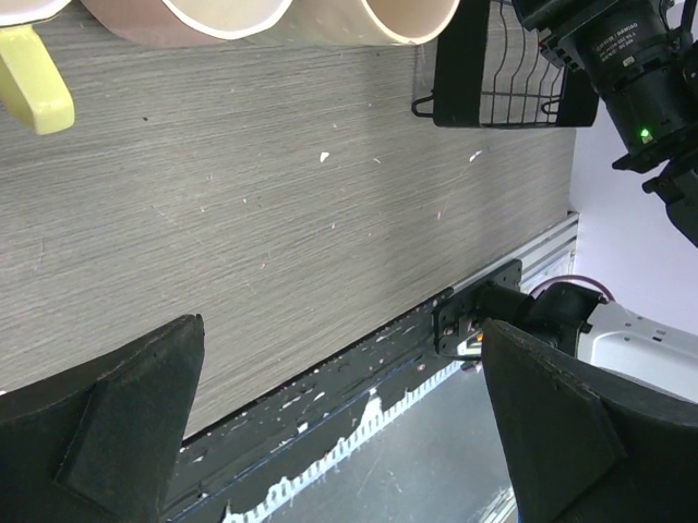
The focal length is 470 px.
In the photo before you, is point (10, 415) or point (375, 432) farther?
point (375, 432)

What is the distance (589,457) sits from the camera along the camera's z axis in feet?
0.27

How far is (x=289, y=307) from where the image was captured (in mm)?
411

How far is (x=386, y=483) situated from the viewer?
1.931 feet

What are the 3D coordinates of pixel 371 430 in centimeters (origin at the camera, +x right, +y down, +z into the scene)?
(2.6, 19.4, 53.7)

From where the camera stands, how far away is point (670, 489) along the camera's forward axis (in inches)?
2.42

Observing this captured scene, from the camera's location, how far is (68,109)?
0.588 feet

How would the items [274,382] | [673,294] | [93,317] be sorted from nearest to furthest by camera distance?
[93,317]
[274,382]
[673,294]

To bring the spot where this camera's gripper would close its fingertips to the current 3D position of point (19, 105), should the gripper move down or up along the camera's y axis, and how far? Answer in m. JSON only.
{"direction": "up", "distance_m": 0.079}

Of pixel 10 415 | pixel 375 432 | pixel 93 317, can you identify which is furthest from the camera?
pixel 375 432

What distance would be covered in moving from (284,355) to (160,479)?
0.31m

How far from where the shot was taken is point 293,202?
0.39 metres

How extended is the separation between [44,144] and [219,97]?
0.11 metres

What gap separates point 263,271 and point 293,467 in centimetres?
21.1

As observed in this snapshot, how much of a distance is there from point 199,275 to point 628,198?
0.70m

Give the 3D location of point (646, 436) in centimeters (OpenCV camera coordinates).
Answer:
(4.2, 2.5, 6.6)

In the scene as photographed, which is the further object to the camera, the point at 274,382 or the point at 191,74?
the point at 274,382

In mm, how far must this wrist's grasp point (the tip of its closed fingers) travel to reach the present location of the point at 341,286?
302

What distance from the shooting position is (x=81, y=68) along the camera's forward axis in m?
0.26

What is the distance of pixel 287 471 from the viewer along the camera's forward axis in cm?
45.6

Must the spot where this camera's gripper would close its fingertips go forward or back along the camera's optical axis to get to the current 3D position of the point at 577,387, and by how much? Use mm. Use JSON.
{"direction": "back", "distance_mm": 64}

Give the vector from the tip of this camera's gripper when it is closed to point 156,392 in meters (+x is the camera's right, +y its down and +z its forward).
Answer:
(-0.043, 0.012, -0.039)

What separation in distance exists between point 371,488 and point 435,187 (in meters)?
0.37

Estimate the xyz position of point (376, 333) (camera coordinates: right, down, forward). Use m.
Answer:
(0.030, 0.078, 0.505)

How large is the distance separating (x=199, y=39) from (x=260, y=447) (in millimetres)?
344

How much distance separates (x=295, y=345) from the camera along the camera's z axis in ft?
1.40
